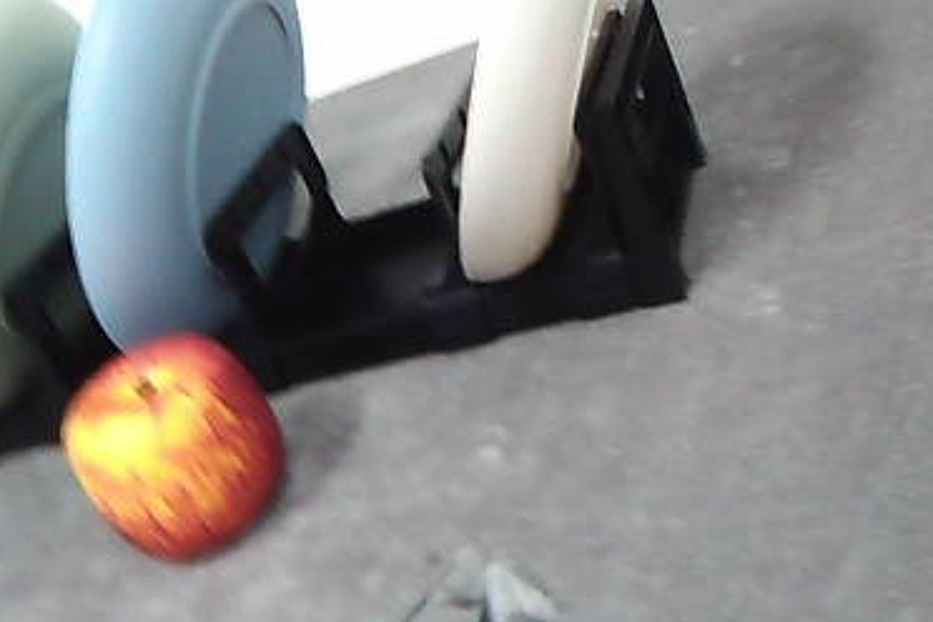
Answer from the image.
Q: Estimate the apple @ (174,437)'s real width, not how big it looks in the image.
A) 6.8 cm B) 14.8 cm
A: A)
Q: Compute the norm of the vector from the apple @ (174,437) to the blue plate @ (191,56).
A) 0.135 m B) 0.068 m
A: A)
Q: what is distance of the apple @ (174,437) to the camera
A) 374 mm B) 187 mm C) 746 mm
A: A)
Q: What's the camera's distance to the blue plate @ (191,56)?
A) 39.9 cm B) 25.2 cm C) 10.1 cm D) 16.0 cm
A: A)
